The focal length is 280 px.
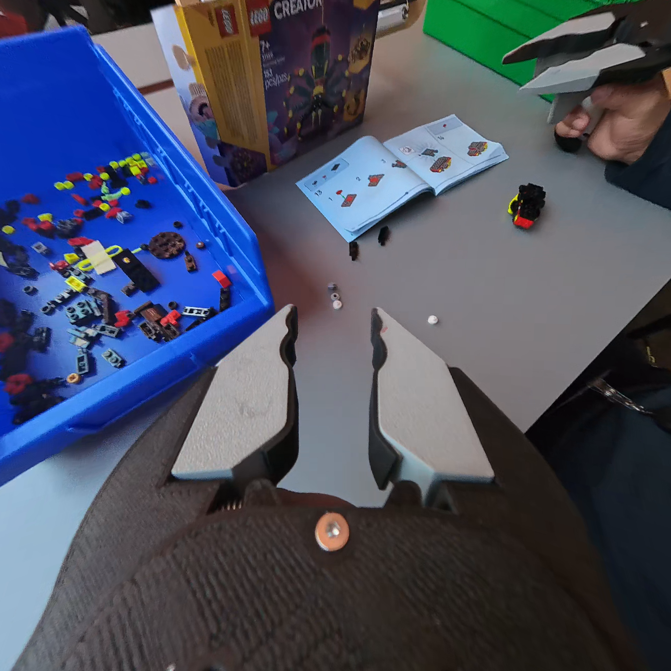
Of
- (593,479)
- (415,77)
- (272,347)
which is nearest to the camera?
(272,347)

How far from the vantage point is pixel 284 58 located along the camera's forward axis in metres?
0.250

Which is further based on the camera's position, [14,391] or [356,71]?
[356,71]

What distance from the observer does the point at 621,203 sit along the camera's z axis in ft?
1.121

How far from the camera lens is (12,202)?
0.280 m

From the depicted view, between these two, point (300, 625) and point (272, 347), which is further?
point (272, 347)

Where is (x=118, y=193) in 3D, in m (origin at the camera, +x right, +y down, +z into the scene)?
(-0.226, -0.148, 0.293)

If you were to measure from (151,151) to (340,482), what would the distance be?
32.4 cm

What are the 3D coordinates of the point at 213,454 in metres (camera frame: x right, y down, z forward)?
(-0.029, 0.028, 0.067)

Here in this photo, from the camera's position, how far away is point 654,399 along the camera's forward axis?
0.897ft

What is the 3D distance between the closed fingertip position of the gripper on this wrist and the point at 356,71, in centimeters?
31.8

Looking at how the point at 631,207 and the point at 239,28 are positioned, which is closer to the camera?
the point at 239,28

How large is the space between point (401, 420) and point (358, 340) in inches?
6.92

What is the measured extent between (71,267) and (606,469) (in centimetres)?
51.7

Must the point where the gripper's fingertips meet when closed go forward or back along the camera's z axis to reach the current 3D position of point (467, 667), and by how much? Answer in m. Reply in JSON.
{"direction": "back", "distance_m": 0.115}

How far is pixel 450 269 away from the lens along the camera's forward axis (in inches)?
11.32

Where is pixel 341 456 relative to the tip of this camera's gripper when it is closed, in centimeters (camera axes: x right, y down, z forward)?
(0.5, 10.6, 5.9)

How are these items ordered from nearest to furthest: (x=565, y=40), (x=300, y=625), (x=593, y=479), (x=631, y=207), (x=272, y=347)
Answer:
(x=300, y=625) → (x=272, y=347) → (x=593, y=479) → (x=565, y=40) → (x=631, y=207)

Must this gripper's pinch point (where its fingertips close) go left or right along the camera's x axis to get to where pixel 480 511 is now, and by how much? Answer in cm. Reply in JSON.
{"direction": "right", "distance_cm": 2.9}

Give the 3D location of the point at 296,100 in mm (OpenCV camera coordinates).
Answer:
(-39, -239, 286)

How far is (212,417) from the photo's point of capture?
0.075 metres

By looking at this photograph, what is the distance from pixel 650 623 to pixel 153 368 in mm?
388

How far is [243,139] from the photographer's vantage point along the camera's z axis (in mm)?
279

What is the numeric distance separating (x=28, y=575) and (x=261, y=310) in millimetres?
216

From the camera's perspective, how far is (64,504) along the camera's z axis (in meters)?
0.189

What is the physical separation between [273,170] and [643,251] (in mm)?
427

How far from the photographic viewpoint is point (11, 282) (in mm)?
248
